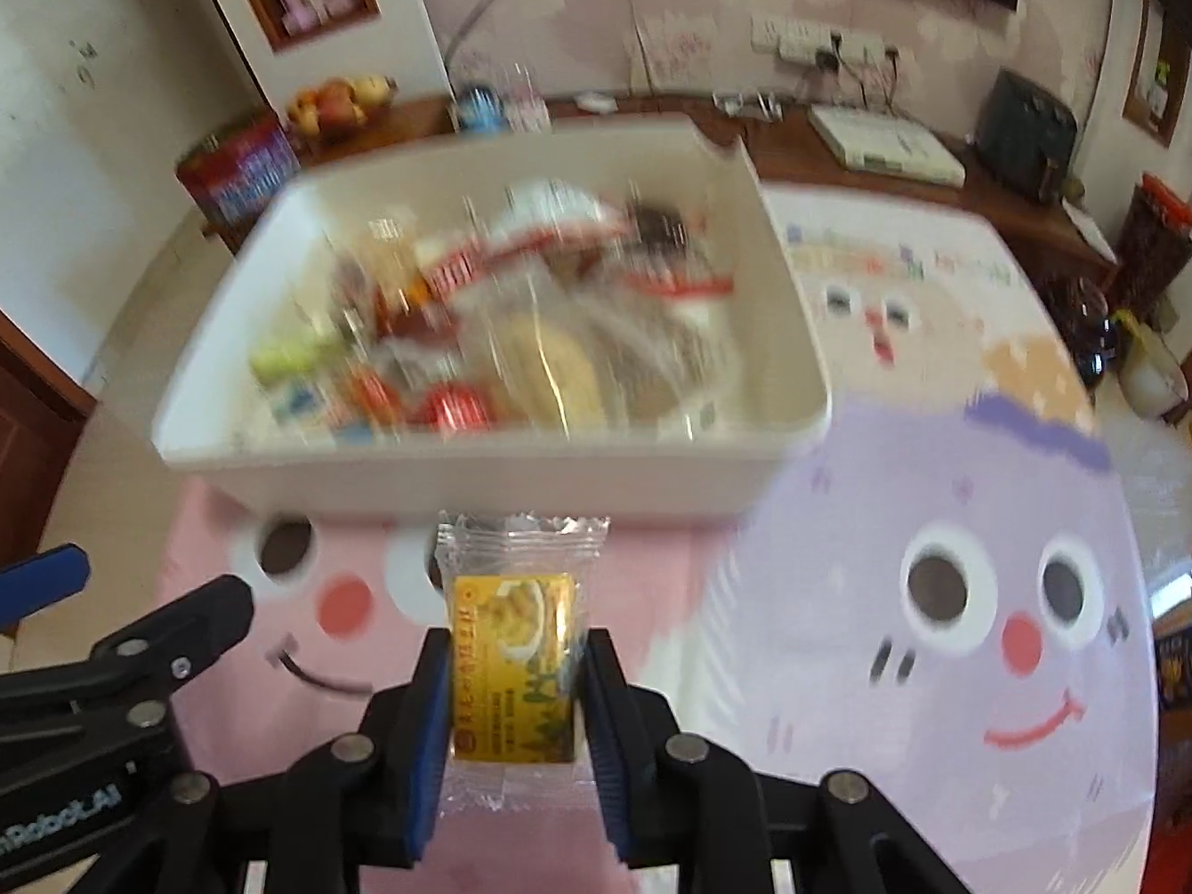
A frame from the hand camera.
closer one (the white tray at pixel (778, 406), the small yellow packet at pixel (511, 704)) = small yellow packet
grip width for the small yellow packet at pixel (511, 704) (metres) = 0.024
